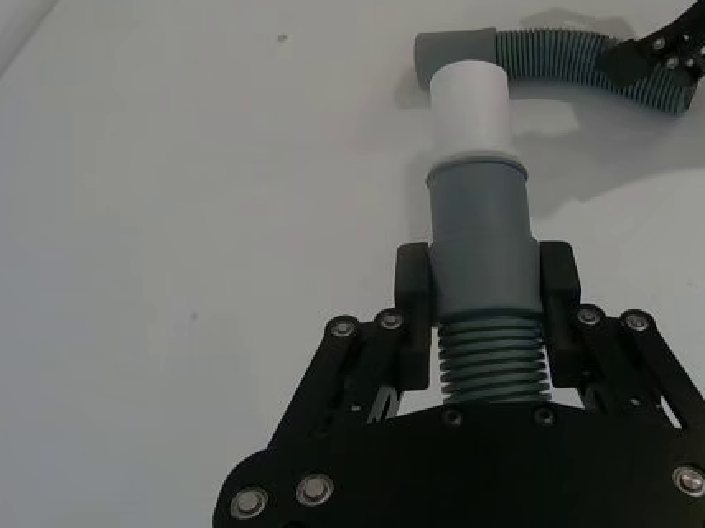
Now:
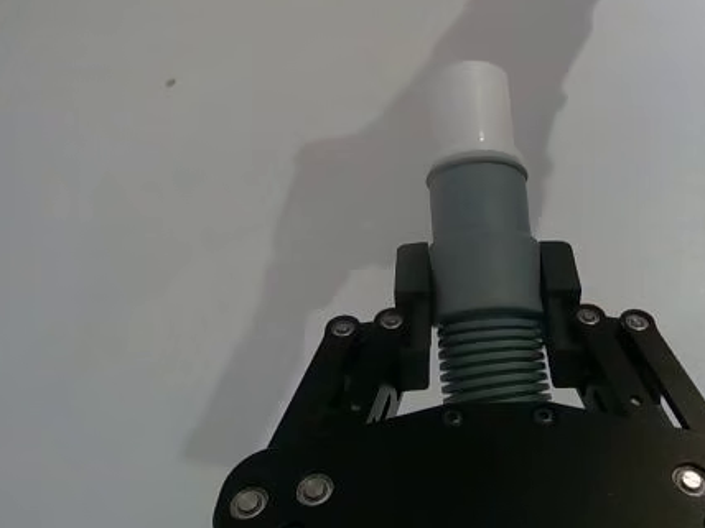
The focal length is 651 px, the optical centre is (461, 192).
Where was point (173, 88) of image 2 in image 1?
[286, 44]
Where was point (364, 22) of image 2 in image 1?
[494, 1]
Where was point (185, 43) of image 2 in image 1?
out of view
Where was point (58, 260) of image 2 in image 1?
[152, 207]
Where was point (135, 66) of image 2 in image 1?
[250, 16]
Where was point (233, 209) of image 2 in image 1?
[334, 182]
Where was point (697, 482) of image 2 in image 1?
on the gripper
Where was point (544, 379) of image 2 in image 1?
on the gripper
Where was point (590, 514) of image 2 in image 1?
on the gripper
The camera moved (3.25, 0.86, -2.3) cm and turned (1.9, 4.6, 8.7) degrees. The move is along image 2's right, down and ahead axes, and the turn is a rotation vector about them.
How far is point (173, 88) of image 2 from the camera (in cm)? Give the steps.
Match in image 1: (286, 44)
Lens distortion: small
Without the rotation = (286, 44) rotated by (-1.9, -4.6, -8.7) degrees = (211, 96)
Disparity in x = 211 − 173 = 38 px
Pixels from centre = 211 − 461 = -250 px
Depth = (focal length × move right − pixels from centre × move ahead) ÷ disparity = (651 × 3.25 − (-250) × (-2.3)) ÷ 38 = (2115.75 − 575) ÷ 38 = 1540.75 ÷ 38 = 40.5 cm
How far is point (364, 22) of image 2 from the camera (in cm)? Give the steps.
Match in image 1: (494, 1)
Lens distortion: small
Without the rotation = (494, 1) rotated by (-1.9, -4.6, -8.7) degrees = (414, 25)
Disparity in x = 414 − 364 = 50 px
Pixels from centre = 414 − 461 = -47 px
Depth = (focal length × move right − pixels from centre × move ahead) ÷ disparity = (651 × 3.25 − (-47) × (-2.3)) ÷ 50 = (2115.75 − 108.1) ÷ 50 = 2007.65 ÷ 50 = 40.2 cm
